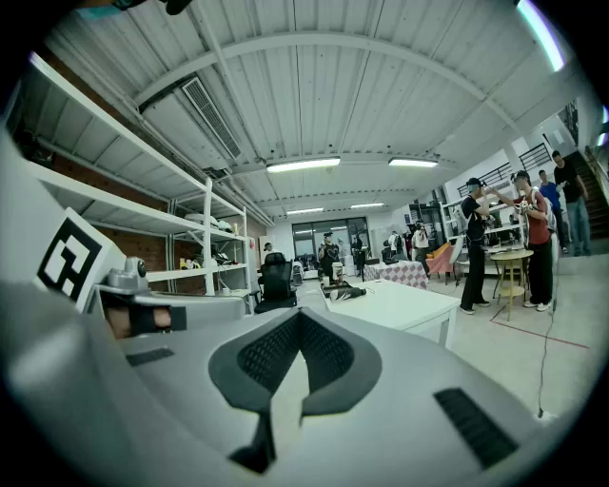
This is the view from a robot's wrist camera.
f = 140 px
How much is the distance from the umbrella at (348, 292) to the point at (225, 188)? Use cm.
Around 275.6 cm
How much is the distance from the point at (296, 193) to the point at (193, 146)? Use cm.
Around 298.6 cm
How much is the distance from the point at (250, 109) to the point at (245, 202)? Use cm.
Around 222.6 cm
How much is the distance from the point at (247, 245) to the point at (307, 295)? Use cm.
Around 207.4 cm
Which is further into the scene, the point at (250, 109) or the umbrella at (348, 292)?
The point at (250, 109)
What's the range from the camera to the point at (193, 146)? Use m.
Around 1.370 m
